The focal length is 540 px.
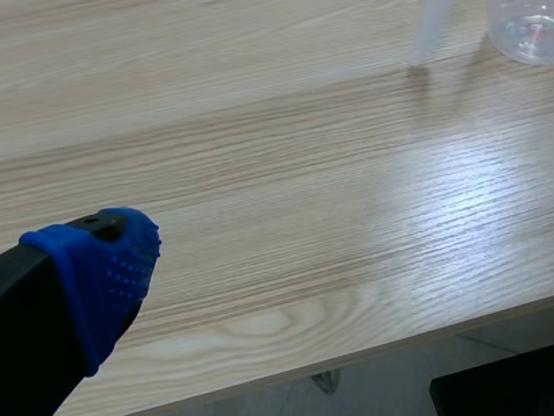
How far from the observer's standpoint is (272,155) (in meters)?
0.359

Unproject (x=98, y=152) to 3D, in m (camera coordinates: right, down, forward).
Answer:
(-0.123, -0.038, 0.384)

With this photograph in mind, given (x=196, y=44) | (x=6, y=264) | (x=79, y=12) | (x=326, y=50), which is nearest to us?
(x=6, y=264)

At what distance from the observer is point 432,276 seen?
289 millimetres

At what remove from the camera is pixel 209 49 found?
436 millimetres

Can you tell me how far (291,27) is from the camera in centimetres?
43.8

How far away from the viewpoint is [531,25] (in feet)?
1.130

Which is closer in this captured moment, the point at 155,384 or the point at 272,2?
the point at 155,384

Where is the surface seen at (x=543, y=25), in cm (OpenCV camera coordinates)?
(17.8, -12.2, 34.0)

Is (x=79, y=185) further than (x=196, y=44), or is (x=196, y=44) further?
(x=196, y=44)

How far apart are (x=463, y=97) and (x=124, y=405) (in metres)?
0.287

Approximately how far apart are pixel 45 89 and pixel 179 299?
0.761ft

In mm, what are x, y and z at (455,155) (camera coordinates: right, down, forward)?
(115, -34, 336)

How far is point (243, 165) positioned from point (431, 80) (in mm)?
149

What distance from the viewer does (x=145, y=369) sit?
0.931 ft

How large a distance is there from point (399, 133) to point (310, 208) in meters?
0.083

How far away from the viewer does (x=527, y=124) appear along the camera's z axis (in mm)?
342

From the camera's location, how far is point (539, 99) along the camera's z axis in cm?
35.3

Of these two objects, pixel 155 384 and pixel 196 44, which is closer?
pixel 155 384

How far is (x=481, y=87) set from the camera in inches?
14.48

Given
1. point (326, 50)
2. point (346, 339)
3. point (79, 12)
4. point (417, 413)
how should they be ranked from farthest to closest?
point (417, 413) > point (79, 12) > point (326, 50) > point (346, 339)

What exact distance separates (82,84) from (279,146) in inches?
6.93

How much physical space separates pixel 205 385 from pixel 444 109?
9.28 inches
